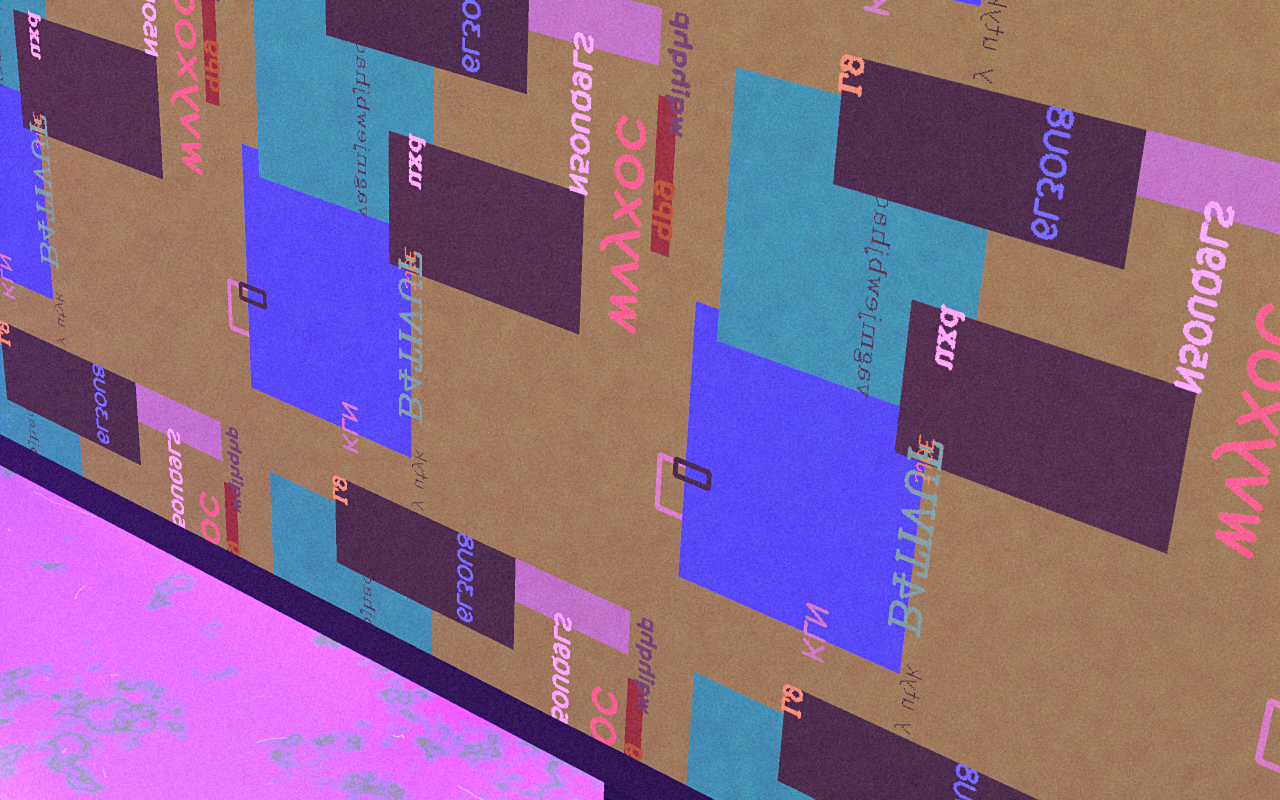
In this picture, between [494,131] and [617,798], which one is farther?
[617,798]

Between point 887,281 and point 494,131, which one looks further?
point 494,131

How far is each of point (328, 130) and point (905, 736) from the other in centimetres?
18.2

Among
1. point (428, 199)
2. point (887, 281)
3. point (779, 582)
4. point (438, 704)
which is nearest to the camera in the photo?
point (887, 281)

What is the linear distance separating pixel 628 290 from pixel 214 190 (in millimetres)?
126

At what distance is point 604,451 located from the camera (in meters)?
0.429

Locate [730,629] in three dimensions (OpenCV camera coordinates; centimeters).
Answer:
(1.9, 4.8, 42.3)

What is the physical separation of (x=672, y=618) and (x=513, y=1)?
133 mm

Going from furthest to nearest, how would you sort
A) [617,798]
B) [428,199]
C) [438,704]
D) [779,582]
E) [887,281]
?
[438,704] → [617,798] → [428,199] → [779,582] → [887,281]

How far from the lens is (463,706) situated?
1.599 feet

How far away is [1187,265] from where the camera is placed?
1.087ft

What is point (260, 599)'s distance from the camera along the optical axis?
0.527 m

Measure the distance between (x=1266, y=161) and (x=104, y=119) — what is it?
297 millimetres

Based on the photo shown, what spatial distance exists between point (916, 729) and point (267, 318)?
188 millimetres

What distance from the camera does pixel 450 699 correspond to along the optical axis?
49.0 centimetres

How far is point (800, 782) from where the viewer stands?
42.4cm

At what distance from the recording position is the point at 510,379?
0.441 meters

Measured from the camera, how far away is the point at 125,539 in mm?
847

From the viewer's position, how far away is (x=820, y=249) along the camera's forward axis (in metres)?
0.377

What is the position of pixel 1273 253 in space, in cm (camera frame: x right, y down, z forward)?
(10.0, -2.3, 32.1)

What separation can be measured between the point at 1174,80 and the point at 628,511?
0.516ft

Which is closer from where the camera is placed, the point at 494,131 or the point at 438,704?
the point at 494,131

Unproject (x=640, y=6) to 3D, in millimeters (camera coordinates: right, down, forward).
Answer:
(0, -75, 386)
